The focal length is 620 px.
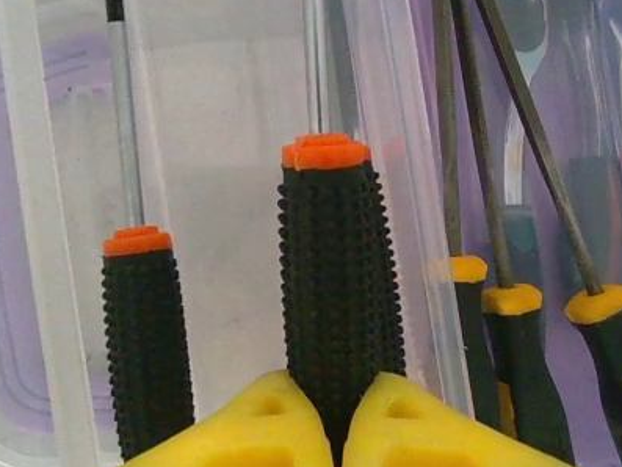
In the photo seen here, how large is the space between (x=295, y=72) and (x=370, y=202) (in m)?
0.141

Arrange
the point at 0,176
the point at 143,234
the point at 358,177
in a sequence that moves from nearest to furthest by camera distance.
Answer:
the point at 358,177
the point at 143,234
the point at 0,176

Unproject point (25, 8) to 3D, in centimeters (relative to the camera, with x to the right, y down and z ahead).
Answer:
(-9.7, -7.6, 20.6)

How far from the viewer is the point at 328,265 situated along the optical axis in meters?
0.091

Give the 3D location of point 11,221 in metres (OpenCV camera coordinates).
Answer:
(-0.099, -0.004, 0.207)

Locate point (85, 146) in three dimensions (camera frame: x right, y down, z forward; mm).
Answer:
(-77, -30, 211)

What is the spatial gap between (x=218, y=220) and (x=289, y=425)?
0.148 m

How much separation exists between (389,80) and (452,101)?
0.66 inches

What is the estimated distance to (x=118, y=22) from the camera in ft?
0.692

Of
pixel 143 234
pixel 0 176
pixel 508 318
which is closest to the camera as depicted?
pixel 143 234

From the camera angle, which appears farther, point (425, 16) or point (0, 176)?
point (0, 176)

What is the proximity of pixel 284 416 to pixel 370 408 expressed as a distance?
0.011 meters

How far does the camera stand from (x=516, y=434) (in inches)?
5.82

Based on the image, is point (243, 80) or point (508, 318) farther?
point (243, 80)

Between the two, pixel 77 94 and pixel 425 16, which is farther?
pixel 77 94

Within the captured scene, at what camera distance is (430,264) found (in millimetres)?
147

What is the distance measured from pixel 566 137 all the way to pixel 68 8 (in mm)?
191

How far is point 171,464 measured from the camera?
6.9 centimetres

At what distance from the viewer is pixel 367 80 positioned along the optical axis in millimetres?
153

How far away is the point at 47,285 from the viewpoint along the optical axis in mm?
210

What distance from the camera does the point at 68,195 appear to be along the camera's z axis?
0.210 meters

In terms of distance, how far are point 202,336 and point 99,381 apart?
37mm

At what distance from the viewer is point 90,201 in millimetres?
212
